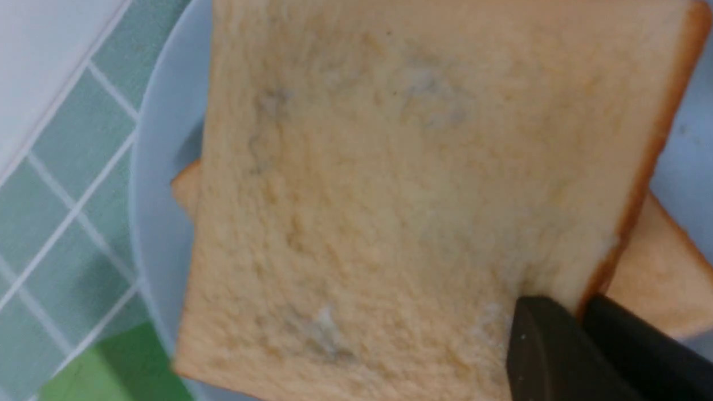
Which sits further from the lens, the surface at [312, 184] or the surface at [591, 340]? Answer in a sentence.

The surface at [312, 184] is further.

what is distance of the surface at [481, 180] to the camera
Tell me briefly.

Roughly 4.7 inches.

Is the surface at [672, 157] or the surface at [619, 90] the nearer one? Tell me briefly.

The surface at [619, 90], by the look of it.

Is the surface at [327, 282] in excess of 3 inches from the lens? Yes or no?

yes

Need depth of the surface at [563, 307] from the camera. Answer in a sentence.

It's roughly 4.4 inches from the lens.

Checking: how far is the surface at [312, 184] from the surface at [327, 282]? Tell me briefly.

Best guess: 1.0 inches.

